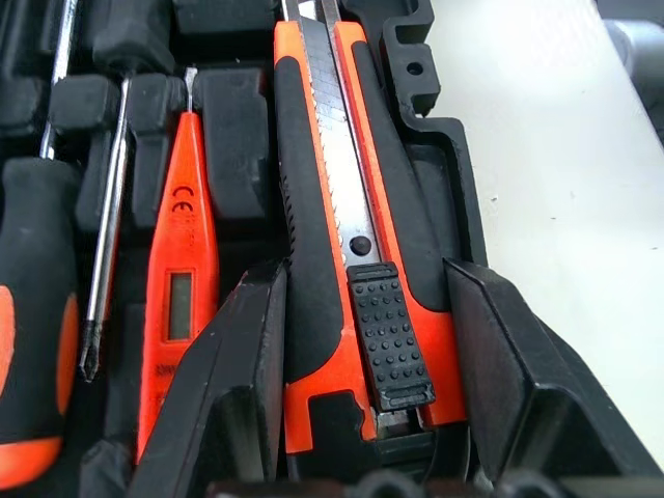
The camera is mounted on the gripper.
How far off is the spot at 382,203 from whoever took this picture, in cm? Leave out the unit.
10.8

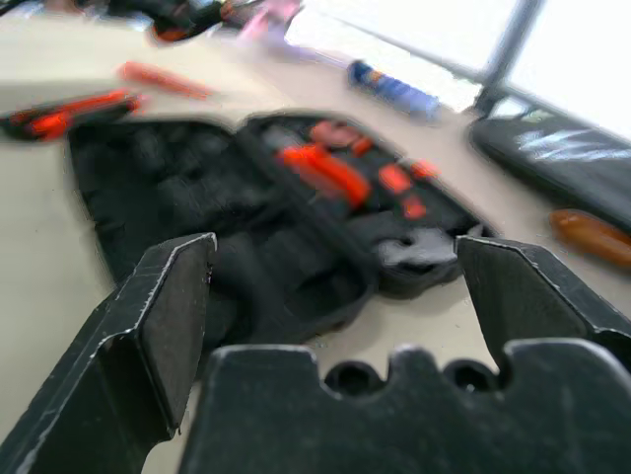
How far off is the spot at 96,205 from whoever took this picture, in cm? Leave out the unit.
22.9

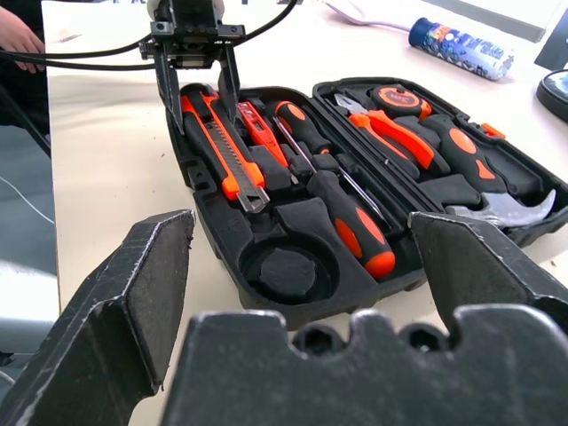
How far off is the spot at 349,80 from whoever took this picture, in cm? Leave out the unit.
39.5

